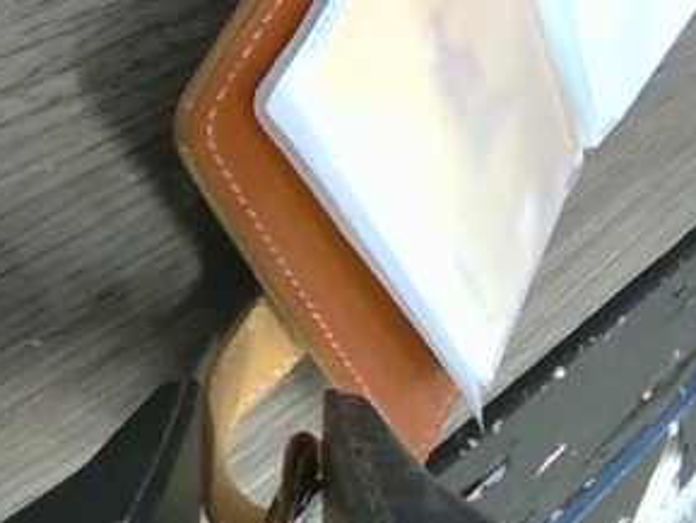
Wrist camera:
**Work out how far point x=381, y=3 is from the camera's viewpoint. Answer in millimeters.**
145 mm

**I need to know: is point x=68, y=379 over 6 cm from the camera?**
Yes

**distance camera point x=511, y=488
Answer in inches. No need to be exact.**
11 in

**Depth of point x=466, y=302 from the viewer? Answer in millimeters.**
177 mm

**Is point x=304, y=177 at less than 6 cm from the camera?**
No

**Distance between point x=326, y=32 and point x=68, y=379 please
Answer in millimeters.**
61 mm

